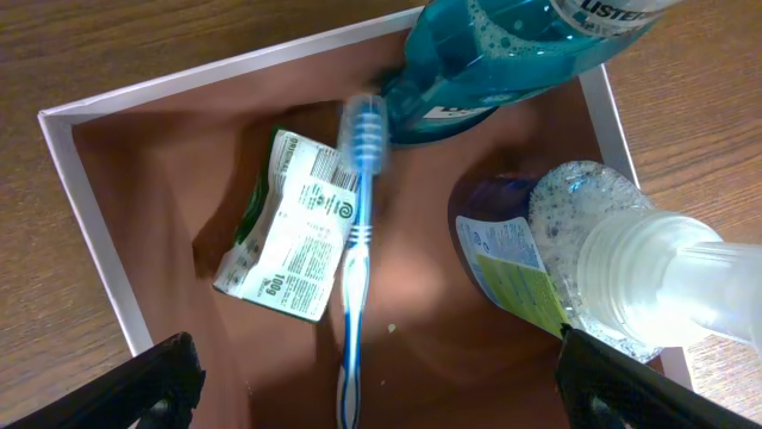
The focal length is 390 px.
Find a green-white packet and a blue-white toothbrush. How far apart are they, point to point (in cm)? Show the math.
Green-white packet: at (292, 227), depth ≈ 18.8 cm
Blue-white toothbrush: at (356, 262), depth ≈ 19.9 cm
Gap across the image ≈ 3.6 cm
Depth gap = 19.9 - 18.8 = 1.1 cm
Straight-line distance = √(gap across the image² + depth gap²) = √(3.6² + 1.1²) = 3.8 cm
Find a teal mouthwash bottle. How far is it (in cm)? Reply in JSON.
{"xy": [512, 60], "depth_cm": 10.1}
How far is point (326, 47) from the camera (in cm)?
14.2
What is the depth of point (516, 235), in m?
0.154
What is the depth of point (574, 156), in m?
0.178
